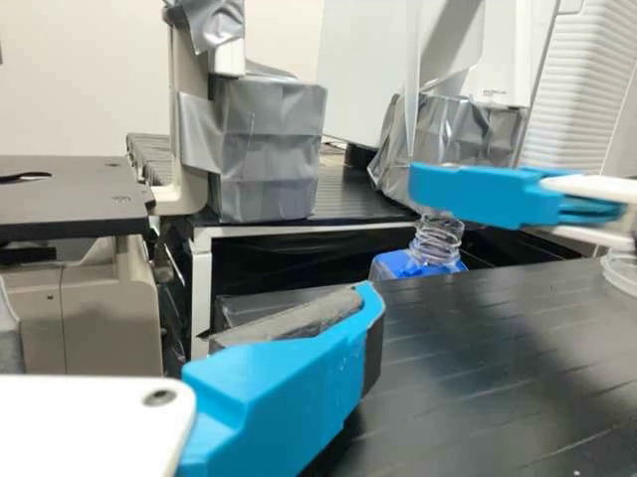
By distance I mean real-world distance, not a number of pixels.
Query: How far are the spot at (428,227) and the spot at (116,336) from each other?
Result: 0.251 m
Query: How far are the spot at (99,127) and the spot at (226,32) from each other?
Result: 0.720 m
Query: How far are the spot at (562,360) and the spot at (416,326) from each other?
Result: 0.072 m
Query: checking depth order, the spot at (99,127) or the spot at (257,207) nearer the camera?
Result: The spot at (257,207)
